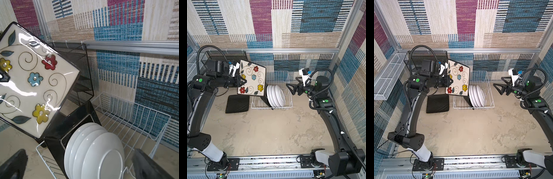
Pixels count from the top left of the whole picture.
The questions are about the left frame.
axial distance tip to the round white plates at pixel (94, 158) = 13.6 cm
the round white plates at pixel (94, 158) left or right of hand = Right
